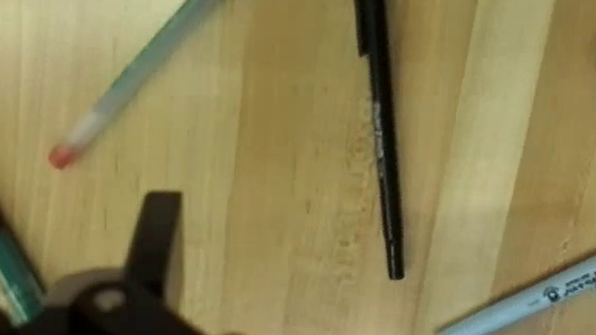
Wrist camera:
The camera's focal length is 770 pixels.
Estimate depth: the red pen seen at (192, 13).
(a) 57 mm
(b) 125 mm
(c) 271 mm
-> c
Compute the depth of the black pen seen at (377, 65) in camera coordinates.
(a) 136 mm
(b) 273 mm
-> b
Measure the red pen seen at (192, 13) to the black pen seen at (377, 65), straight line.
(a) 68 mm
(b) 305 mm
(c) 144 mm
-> a
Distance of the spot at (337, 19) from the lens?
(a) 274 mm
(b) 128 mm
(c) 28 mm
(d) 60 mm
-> a
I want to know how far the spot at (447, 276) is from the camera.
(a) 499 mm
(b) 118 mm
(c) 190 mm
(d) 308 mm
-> d
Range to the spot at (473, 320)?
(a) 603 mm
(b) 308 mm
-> b
